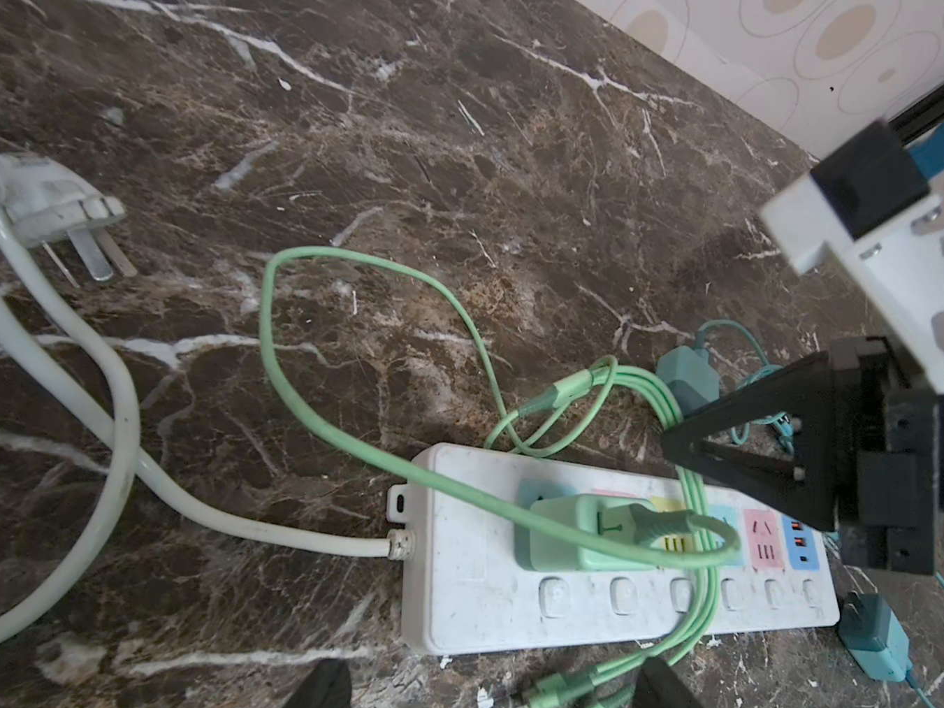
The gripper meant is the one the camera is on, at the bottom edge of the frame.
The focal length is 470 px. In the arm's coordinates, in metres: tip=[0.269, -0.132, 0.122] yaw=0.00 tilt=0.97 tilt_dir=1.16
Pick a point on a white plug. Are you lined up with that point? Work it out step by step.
White plug: at (57, 204)
Spot straight below the gripper: (348, 654)
Error right in the image ~ -0.117 m
Error up in the image ~ 0.130 m
Image right, in the arm's axes = (cos(yaw), sin(yaw)) = (cos(0.00), sin(0.00)) = (1.000, 0.000)
Image up, in the arm's axes = (-sin(yaw), cos(yaw)) = (0.000, 1.000)
Move = error right * image right + error up * image up = -0.117 * (1.000, 0.000) + 0.130 * (0.000, 1.000) = (-0.117, 0.130) m
Target = tip + move = (0.269, -0.132) + (-0.117, 0.130) = (0.152, -0.002) m
Distance to move = sqrt((-0.117)**2 + 0.130**2) = 0.175 m
Lined up (within 0.02 m)? 0.175 >= 0.02, so no
